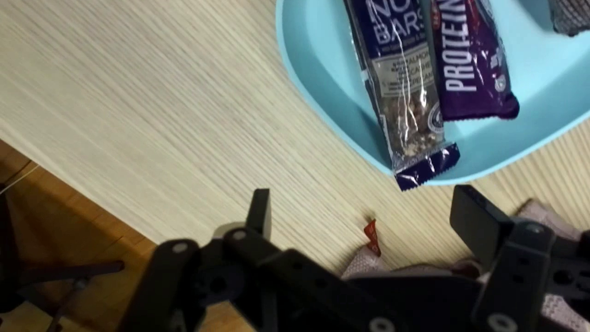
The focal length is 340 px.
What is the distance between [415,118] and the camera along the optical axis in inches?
8.20

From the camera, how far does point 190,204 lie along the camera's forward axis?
0.301m

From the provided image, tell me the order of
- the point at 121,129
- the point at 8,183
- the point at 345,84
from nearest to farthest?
the point at 345,84, the point at 121,129, the point at 8,183

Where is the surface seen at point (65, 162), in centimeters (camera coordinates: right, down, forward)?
(-19.5, -0.3, 28.5)

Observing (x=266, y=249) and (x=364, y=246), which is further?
(x=364, y=246)

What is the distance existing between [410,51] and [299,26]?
0.227 ft

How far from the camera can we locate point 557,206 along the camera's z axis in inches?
10.86

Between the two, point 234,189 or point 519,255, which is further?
point 234,189

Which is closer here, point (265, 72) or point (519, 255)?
point (519, 255)

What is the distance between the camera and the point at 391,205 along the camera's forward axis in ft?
0.940

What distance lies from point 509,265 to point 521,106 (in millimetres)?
182

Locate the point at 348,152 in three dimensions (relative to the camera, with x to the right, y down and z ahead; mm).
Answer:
(40, -11, 262)

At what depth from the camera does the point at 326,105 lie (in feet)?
0.725

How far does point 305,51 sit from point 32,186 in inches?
51.61

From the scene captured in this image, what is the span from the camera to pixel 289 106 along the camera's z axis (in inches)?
9.68

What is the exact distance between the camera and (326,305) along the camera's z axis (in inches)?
3.02

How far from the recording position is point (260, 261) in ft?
0.317

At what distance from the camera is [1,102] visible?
258 millimetres

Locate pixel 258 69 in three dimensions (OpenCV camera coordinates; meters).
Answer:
(-0.026, -0.067, 0.233)

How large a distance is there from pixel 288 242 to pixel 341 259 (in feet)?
0.178

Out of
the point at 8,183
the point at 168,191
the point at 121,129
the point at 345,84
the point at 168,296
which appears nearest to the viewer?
the point at 168,296

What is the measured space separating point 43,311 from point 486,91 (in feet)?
5.714

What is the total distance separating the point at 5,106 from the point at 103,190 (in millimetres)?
94
